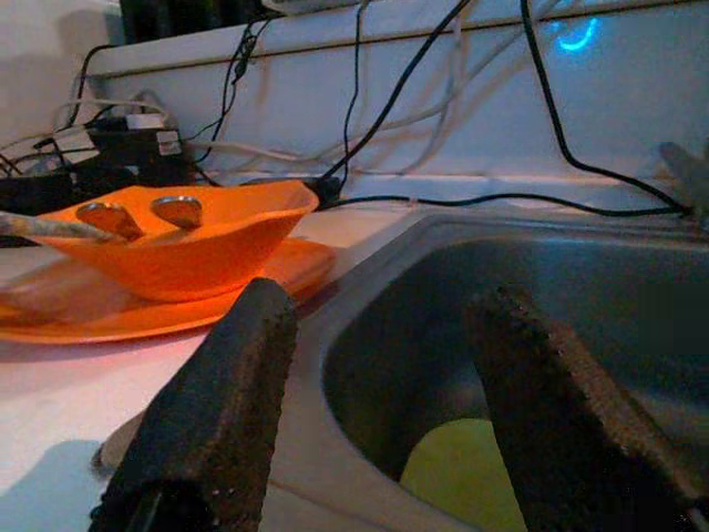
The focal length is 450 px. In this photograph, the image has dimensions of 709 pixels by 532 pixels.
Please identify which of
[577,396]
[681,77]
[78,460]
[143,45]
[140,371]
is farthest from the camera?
[143,45]

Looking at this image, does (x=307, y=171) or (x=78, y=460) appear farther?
(x=307, y=171)

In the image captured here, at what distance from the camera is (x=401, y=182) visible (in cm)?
56.1

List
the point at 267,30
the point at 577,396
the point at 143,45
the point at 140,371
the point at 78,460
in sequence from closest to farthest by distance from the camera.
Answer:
the point at 577,396, the point at 78,460, the point at 140,371, the point at 267,30, the point at 143,45

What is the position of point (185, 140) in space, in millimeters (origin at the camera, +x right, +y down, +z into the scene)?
(-274, -194, 711)

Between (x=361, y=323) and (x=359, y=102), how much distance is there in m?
0.351

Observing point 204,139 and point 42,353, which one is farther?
point 204,139

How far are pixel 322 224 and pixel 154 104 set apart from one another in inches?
17.16

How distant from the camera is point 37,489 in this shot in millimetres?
159

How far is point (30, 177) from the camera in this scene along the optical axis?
458 millimetres

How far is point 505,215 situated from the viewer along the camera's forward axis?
0.475 m

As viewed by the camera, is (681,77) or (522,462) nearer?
(522,462)

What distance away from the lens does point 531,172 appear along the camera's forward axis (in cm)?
50.0

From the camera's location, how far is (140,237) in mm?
249

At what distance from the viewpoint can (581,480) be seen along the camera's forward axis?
64 millimetres

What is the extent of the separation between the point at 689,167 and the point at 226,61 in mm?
563

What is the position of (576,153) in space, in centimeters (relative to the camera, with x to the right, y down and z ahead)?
(23.2, -11.3, 46.2)

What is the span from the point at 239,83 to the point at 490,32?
34.7cm

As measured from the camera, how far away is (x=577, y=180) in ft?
1.553

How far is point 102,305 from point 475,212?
0.371 meters

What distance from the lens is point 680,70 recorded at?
401 mm

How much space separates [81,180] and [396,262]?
472mm

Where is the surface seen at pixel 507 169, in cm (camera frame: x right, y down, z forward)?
(17.6, -10.6, 51.0)
